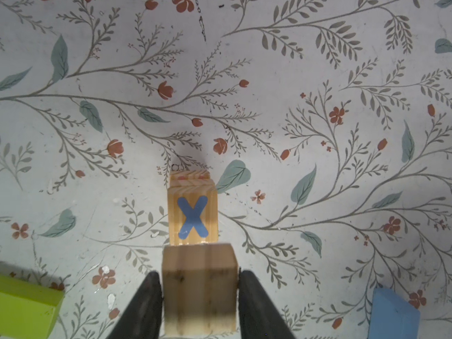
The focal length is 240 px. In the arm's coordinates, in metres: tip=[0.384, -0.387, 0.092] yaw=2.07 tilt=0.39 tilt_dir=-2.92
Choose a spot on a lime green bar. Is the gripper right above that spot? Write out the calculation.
Lime green bar: pixel (5, 306)
Going straight down, the gripper lands at: (201, 286)
Gap right in the picture ≈ -0.125 m
Gap up in the picture ≈ -0.055 m
Picture right, in the arm's axes = (cos(yaw), sin(yaw)) = (cos(2.07), sin(2.07)) = (-0.479, 0.878)
Picture up, in the arm's axes = (-sin(yaw), cos(yaw)) = (-0.878, -0.479)
Move = gap right × picture right + gap up × picture up = -0.125 × (-0.479, 0.878) + (-0.055) × (-0.878, -0.479) = (0.108, -0.083) m
New position = tip + move = (0.384, -0.387) + (0.108, -0.083) = (0.492, -0.470) m
Distance to move = √(0.108² + (-0.083)²) = 0.136 m
Lined up (within 0.02 m)? 0.136 ≥ 0.02, so no
